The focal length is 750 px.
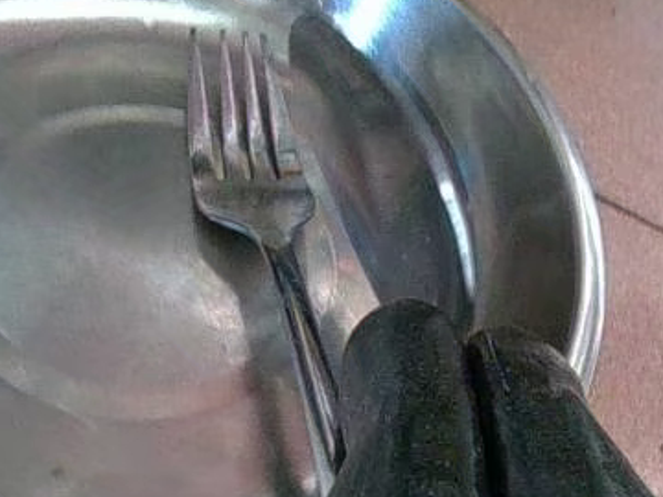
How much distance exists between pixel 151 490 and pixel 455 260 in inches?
3.10

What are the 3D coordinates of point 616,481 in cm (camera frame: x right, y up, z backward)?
(2.5, -2.1, -6.2)

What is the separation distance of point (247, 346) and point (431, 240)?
4.7 centimetres

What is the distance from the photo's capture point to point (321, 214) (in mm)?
168

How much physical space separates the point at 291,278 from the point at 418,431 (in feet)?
0.298

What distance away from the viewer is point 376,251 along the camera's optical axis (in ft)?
0.545

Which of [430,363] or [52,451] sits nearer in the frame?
[430,363]

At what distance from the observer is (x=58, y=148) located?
174 millimetres

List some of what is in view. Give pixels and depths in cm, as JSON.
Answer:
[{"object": "fork", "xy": [253, 212], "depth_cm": 16.5}, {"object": "bowl", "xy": [529, 181], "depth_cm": 16.1}]

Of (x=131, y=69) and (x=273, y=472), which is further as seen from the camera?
(x=131, y=69)

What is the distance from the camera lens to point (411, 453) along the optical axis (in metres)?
0.065

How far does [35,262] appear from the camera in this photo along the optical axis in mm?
159

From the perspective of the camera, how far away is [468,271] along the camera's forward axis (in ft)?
0.533

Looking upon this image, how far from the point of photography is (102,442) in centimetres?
14.0

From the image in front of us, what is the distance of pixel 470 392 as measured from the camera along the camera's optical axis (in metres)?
0.078

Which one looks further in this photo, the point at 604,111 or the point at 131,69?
the point at 604,111

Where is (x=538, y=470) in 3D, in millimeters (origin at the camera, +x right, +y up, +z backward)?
(18, -20, -63)

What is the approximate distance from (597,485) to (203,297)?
11.1cm
